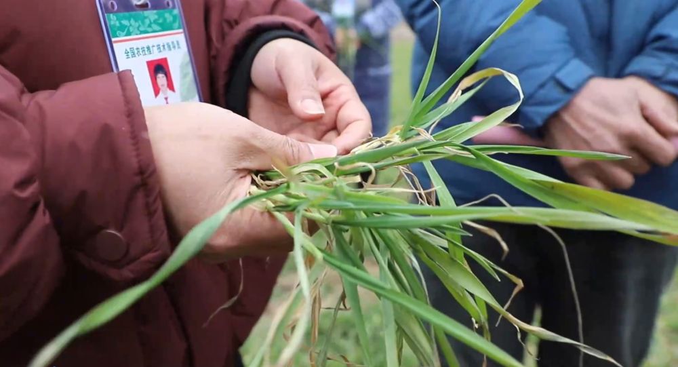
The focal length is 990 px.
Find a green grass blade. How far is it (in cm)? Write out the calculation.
Location: (546, 152)
Edges: (473, 146), (628, 157)
Span in the image = sqrt((628 - 473)^2 + (157 - 146)^2) = 155 px
Physical span: about 10.5 cm
Depth = focal length * physical span / span in the image = 990 * 10.5 / 155 = 67.1 cm
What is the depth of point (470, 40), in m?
0.935
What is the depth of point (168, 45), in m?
0.802
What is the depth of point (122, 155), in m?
0.645
